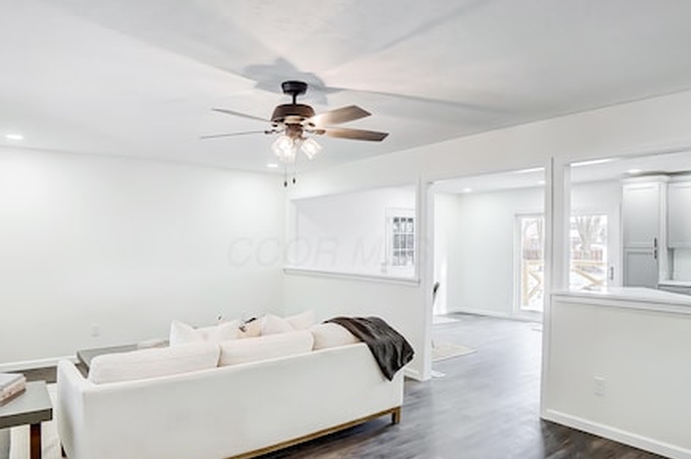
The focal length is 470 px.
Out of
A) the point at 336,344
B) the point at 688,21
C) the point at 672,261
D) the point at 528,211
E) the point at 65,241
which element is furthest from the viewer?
the point at 528,211

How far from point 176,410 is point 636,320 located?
10.9 feet

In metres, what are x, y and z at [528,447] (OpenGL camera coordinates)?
(1.35, -1.62, -3.46)

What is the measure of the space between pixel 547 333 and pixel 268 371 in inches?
97.5

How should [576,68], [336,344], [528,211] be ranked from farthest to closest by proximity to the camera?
[528,211] → [336,344] → [576,68]

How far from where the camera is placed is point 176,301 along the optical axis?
6.34 meters

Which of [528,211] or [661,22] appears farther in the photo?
[528,211]

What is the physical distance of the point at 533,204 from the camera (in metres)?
8.75

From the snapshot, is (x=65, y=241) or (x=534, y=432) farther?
(x=65, y=241)

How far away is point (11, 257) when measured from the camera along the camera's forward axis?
5.20m

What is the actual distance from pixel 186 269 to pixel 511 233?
5987 mm

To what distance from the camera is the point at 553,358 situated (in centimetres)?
404

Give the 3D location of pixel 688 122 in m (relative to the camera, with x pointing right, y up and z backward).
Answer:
(2.36, 0.73, -3.37)

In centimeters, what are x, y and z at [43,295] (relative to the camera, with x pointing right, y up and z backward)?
(-356, -78, -537)

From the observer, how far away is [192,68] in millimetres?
2963

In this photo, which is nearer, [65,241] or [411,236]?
[65,241]

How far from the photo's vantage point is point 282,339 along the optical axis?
3.26 metres

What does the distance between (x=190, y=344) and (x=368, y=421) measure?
1735 millimetres

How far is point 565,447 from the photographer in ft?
11.4

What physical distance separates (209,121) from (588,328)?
12.0ft

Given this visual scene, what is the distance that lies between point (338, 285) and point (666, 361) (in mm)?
3787

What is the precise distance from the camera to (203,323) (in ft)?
21.6

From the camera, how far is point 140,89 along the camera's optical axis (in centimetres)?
334
